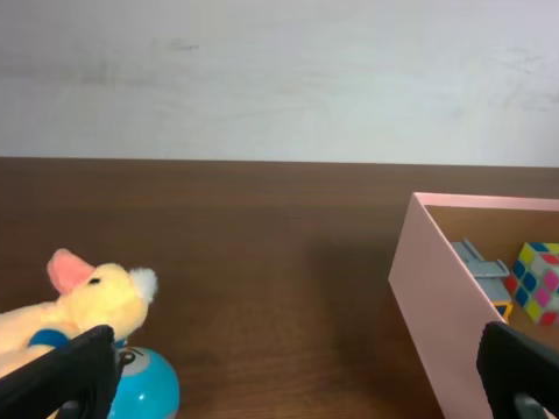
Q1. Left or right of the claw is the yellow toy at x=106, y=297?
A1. left

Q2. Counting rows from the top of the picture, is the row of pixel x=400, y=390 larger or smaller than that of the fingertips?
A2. larger

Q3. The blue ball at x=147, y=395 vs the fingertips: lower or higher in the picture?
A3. lower

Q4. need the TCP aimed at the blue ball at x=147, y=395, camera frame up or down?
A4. down

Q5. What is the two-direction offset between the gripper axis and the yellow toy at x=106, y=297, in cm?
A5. left 12.3 and down 8.1

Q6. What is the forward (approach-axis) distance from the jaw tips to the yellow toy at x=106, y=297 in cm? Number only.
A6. 11.7

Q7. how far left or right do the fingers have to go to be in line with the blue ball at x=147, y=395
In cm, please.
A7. left 8.5

